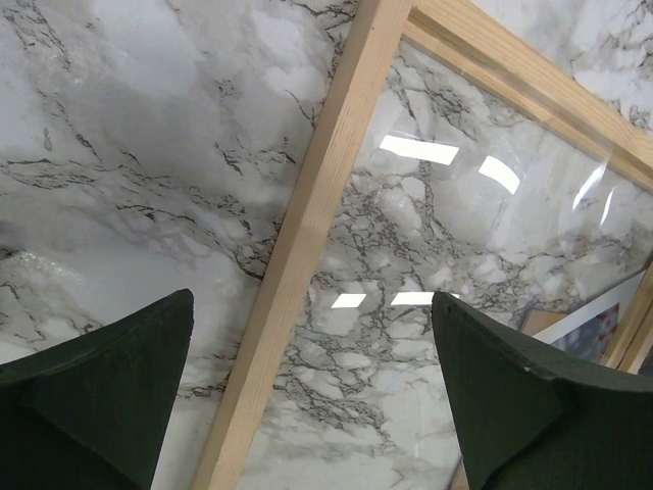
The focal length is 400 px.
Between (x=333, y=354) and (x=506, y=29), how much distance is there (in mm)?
190

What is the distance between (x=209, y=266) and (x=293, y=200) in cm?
4.9

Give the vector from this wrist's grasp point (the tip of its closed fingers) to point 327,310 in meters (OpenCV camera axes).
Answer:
(0.005, 0.014, 0.067)

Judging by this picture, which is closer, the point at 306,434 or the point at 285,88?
the point at 285,88

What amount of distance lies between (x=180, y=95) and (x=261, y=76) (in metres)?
0.034

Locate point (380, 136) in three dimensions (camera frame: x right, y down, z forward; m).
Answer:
(0.025, -0.056, 0.196)

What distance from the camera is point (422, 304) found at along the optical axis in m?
0.244

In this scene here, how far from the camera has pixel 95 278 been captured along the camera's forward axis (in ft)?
0.540

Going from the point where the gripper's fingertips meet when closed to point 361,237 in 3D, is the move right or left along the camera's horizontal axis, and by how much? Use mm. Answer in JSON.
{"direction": "right", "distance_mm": 23}

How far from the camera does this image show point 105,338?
0.322 ft

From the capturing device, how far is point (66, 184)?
0.150m

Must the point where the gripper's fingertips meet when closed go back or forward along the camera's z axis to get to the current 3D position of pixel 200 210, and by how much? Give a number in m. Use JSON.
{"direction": "forward", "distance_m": 0.024}

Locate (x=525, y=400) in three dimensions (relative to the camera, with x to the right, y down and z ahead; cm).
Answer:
(3.9, 3.0, 7.9)

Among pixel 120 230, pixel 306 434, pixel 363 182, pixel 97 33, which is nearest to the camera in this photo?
pixel 97 33

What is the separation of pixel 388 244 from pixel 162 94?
0.130 m

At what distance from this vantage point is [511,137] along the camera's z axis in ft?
0.755

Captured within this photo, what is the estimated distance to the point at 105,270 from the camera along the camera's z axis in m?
0.165

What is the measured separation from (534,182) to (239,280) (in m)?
0.190

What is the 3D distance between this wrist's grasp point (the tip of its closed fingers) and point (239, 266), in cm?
5.5

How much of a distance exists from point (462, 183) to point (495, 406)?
156 millimetres

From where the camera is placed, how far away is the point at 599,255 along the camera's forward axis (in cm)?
30.2

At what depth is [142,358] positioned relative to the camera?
10.8cm

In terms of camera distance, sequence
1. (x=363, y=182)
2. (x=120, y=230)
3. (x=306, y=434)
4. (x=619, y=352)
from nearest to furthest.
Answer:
1. (x=120, y=230)
2. (x=363, y=182)
3. (x=306, y=434)
4. (x=619, y=352)

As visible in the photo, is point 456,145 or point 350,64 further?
point 456,145

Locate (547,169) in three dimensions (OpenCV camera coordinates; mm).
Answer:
(137, -50, 251)

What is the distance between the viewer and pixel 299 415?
233 mm

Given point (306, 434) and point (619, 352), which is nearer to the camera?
point (306, 434)
